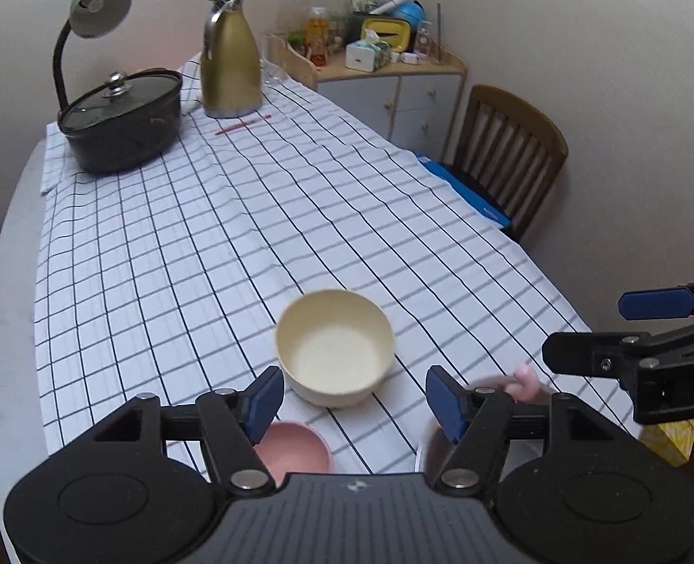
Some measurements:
depth of pixel (285, 268) = 444 millimeters.
depth of pixel (374, 178) = 586 millimeters.
depth of pixel (360, 231) = 499 millimeters.
depth of pixel (655, 215) = 699 millimeters.
depth of pixel (469, 366) = 376 millimeters.
depth of pixel (320, 238) = 483 millimeters.
camera range to pixel (271, 462) = 260 millimeters.
